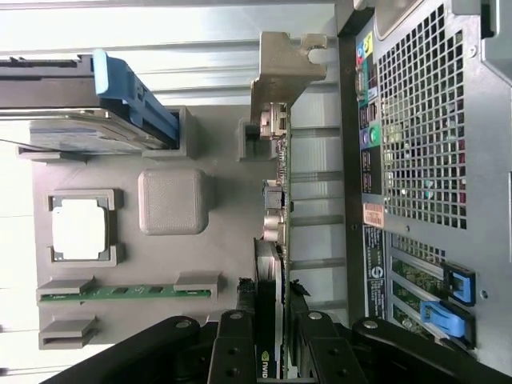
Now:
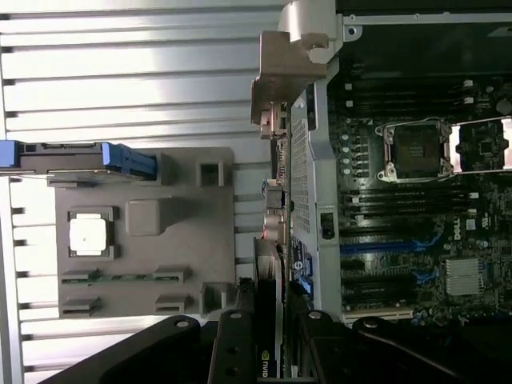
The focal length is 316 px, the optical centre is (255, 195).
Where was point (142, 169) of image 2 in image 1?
[160, 126]
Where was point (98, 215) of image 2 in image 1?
[94, 201]
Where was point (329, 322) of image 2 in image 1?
on the gripper
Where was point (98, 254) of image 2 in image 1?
[94, 257]
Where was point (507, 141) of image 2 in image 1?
out of view
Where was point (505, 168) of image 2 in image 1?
out of view
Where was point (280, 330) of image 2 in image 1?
moved
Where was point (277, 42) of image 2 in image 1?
moved
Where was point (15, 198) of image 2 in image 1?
out of view
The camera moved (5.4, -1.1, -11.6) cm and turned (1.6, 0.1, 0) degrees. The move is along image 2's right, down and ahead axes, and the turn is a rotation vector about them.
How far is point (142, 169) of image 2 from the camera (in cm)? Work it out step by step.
In image 1: (160, 126)
Lens distortion: small
With the camera's turn undone = (160, 126) rotated by (-1.6, -0.1, 0) degrees = (160, 135)
Disparity in y = 135 − 169 = -34 px
Pixels from centre = 135 − 195 = -60 px
Depth = (focal length × move down − pixels from centre × move ahead) / disparity = (316 × (-1.1) − (-60) × (-11.6)) / (-34) = (-347.6 − 696) / (-34) = -1043.6 / (-34) = 30.7 cm
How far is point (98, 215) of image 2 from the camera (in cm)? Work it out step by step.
In image 1: (94, 201)
Lens distortion: small
With the camera's turn undone = (94, 201) rotated by (-1.6, -0.1, 0) degrees = (93, 210)
Disparity in x = 93 − 98 = -5 px, too small to triangulate
Depth by eye ≈ 37.4 cm
